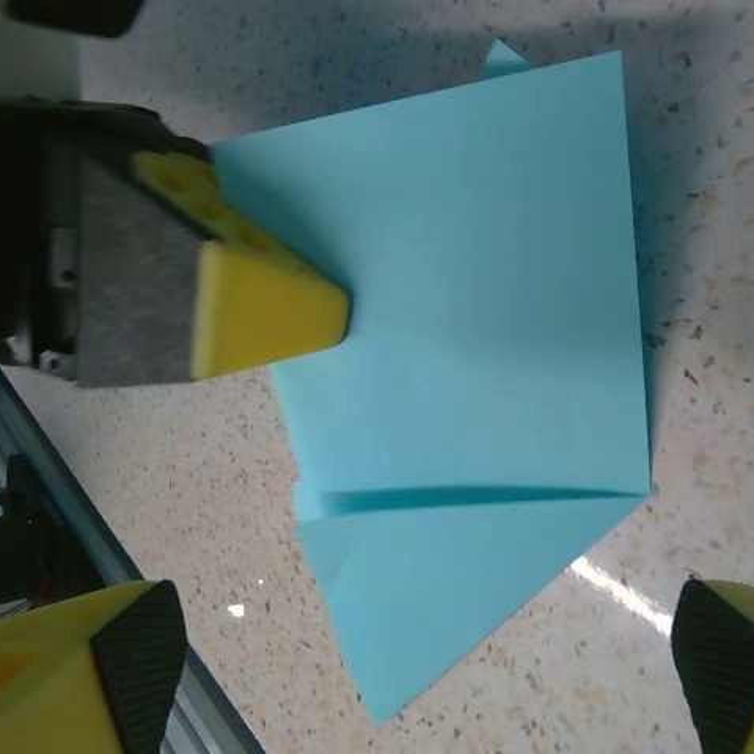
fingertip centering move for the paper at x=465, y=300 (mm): 10 to the right; 24 up
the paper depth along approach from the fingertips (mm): 75
